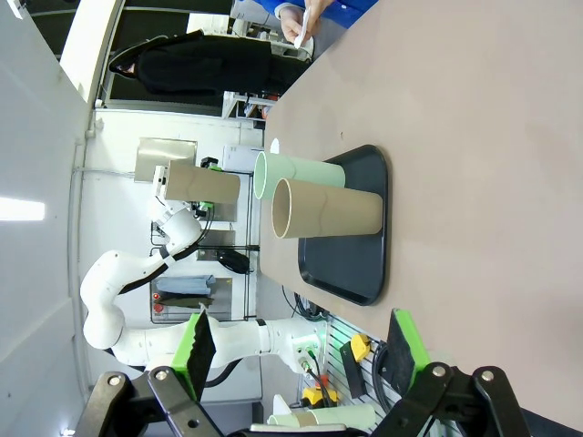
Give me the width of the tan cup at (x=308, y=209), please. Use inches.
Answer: 2.8 inches
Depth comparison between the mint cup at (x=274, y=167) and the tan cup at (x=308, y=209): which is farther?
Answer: the mint cup
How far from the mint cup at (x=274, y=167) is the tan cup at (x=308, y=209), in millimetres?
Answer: 147 millimetres
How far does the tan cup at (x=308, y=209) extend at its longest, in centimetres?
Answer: 16.7 centimetres
